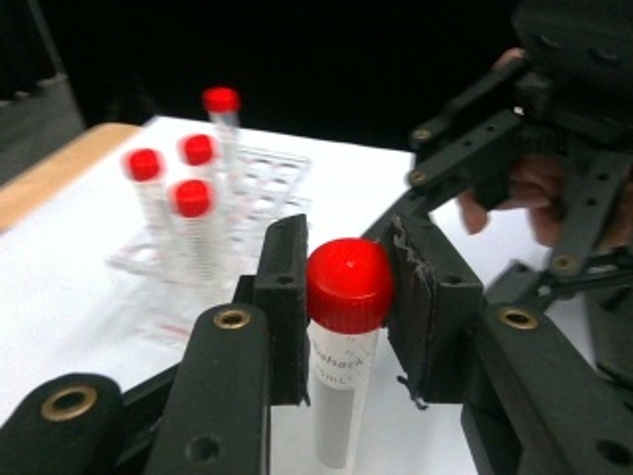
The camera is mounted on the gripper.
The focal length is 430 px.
Input: Let me know the depth of the tube located at (345, 335).
Options: 3.2 cm | 5.5 cm | 9.3 cm
Output: 9.3 cm
Input: Which one's nearer, the spot at (337, 369) or the spot at (586, 198)?
Options: the spot at (586, 198) | the spot at (337, 369)
Output: the spot at (337, 369)
Input: In three-dimensional space, how far apart are the tube located at (345, 335) and the spot at (337, 369)? Give it in cm.
Output: 1.4 cm
Input: Need depth of the spot at (509, 343) from the camera.
Options: 10.8 cm | 18.0 cm | 6.5 cm
Output: 6.5 cm
Input: Report the depth value at the spot at (372, 287).
Options: 9.0 cm | 13.4 cm
Output: 9.0 cm
Input: what depth is the spot at (171, 359) at
Options: 14.1 cm | 29.3 cm | 3.3 cm | 6.8 cm
Output: 29.3 cm
Input: How far from the camera would you say the spot at (626, 22) is?
Options: 26.5 cm | 13.2 cm
Output: 13.2 cm
